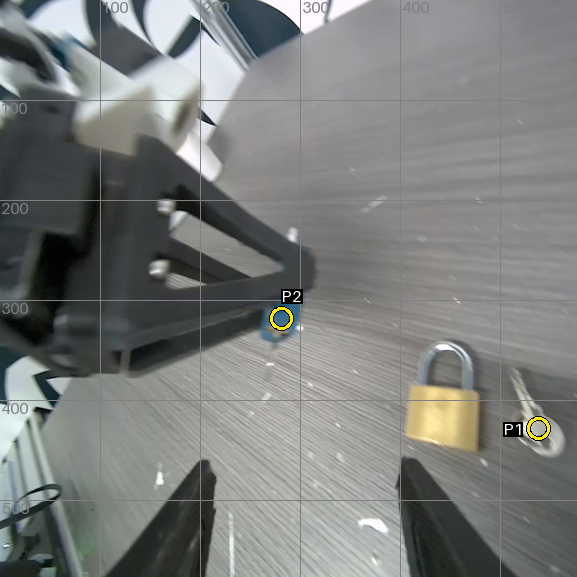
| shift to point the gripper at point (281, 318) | Left 0.010 metres, up 0.009 metres. |
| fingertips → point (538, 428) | 0.120 metres. |
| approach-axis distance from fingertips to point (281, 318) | 0.068 metres. |
